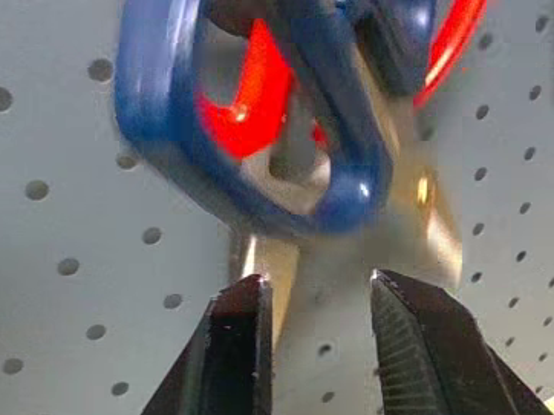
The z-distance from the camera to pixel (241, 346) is 8 centimetres.
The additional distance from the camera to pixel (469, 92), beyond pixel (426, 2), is 8 centimetres.
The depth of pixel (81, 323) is 18 centimetres.
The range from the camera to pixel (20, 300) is 16 centimetres.
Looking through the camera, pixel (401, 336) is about 8 centimetres away.
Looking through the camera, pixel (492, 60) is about 20 centimetres away.
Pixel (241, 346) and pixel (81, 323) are 11 centimetres apart.
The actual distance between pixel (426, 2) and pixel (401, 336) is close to 7 centimetres.
